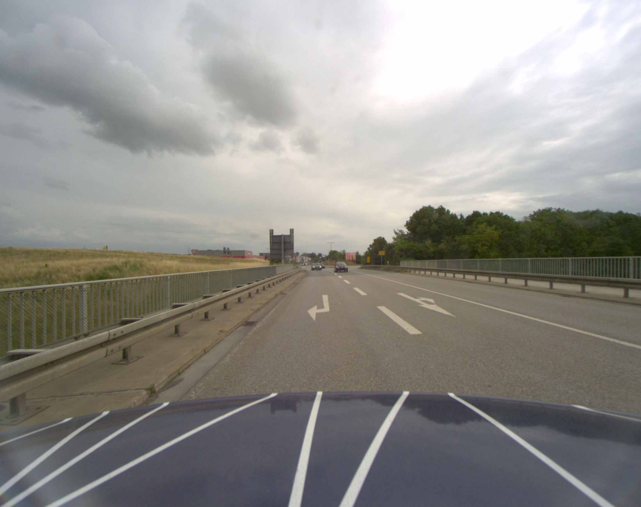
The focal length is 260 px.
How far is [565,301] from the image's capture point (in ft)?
27.5

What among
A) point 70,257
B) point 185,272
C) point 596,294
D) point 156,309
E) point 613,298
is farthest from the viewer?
point 70,257

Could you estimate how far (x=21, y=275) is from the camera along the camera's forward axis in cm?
3356

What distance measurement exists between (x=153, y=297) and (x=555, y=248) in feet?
171

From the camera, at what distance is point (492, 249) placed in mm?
35195

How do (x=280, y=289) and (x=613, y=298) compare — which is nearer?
(x=613, y=298)

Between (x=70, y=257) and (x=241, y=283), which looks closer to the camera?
(x=241, y=283)

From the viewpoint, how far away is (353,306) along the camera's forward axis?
28.1 feet

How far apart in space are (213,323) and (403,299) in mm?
6880

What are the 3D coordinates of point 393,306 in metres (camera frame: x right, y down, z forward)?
(2.45, 1.79, 8.53)

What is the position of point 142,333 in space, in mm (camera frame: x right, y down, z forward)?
(-2478, 1112, 3515)

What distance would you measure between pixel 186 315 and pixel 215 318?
99.8 inches

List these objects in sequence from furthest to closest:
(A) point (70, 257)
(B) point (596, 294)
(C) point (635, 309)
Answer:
(A) point (70, 257) > (B) point (596, 294) > (C) point (635, 309)

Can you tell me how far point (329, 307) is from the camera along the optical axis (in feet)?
29.5

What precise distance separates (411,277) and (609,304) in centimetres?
1213

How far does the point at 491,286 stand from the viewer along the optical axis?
12.8 metres

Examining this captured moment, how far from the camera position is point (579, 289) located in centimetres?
1072

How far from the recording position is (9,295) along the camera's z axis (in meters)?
28.3

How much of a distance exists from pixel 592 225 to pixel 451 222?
20.2 metres

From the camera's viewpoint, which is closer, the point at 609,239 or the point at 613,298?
the point at 613,298

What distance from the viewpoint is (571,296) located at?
922cm

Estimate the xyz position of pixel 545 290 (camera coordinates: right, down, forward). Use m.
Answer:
(9.64, 1.57, 10.91)

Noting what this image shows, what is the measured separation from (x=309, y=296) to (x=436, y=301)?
17.6 ft
